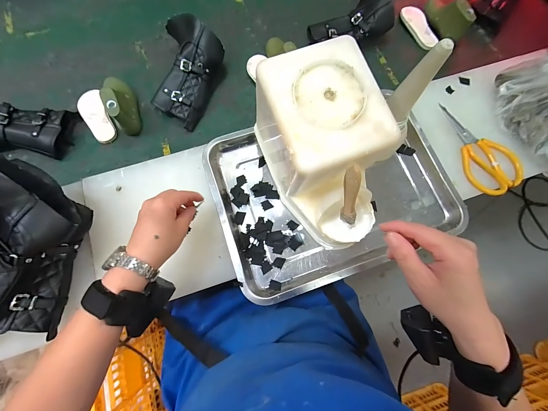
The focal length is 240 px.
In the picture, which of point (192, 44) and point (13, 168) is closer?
point (13, 168)

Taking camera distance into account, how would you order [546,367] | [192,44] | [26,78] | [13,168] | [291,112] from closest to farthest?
[291,112]
[13,168]
[192,44]
[26,78]
[546,367]

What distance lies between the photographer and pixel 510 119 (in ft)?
1.491

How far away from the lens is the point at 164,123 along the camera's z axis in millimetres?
508

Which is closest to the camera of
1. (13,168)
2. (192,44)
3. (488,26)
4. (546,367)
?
(13,168)

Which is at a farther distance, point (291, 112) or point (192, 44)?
point (192, 44)

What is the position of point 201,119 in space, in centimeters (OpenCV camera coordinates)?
(-15.3, -18.3, 51.4)

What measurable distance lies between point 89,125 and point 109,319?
424mm

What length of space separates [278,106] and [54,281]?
399 mm

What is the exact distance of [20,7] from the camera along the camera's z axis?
583 millimetres

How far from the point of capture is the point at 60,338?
242 mm

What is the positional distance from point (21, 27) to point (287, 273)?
83.2 cm

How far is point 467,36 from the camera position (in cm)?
61.9

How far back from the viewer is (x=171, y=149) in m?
0.493

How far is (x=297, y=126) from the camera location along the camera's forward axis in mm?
266

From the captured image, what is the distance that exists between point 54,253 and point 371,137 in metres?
0.450

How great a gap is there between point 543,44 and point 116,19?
98.2cm

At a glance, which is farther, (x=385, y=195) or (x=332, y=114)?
(x=385, y=195)

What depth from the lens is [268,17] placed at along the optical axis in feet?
1.945

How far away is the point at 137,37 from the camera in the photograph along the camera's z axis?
56.8 centimetres

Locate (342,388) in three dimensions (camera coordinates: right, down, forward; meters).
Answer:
(0.051, 0.137, 0.181)

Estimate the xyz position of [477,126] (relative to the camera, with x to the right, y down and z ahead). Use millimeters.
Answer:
(416, -162, 497)

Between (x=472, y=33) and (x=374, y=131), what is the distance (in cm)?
62.0
